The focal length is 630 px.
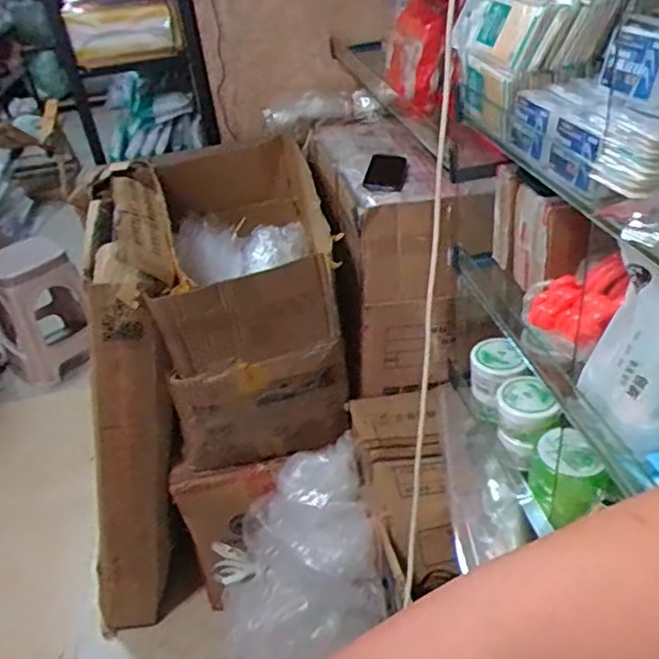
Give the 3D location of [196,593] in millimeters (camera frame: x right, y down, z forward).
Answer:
(-339, 670, 1595)

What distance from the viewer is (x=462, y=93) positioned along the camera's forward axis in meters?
0.855

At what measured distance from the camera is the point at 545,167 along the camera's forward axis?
2.220 feet

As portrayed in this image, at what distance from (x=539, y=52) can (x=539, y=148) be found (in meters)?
0.129

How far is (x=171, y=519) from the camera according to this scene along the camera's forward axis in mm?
1422

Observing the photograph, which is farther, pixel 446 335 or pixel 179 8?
pixel 179 8

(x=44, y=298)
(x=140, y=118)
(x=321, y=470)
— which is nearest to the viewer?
(x=321, y=470)

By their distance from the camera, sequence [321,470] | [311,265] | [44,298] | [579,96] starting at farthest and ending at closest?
[44,298]
[321,470]
[311,265]
[579,96]

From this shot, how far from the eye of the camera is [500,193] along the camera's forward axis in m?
0.943

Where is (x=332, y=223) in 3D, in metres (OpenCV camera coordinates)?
(0.006, -0.217, 1.284)

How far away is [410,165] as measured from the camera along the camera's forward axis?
1245 millimetres

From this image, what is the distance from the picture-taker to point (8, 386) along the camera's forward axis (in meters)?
2.455

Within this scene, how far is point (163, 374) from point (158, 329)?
4.82 inches

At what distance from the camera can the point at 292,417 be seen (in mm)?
1308

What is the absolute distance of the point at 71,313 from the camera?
2.742 meters

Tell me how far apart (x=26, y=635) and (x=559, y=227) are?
161.1cm

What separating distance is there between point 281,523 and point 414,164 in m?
0.762

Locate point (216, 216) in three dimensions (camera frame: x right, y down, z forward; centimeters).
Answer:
(-28.0, -27.8, 155.4)

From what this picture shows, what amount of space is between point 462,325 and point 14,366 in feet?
7.045

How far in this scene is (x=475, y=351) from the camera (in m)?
1.064

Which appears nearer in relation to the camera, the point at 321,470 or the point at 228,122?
the point at 321,470

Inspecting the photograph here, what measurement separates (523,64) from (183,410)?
0.873m

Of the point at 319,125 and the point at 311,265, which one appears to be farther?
the point at 319,125
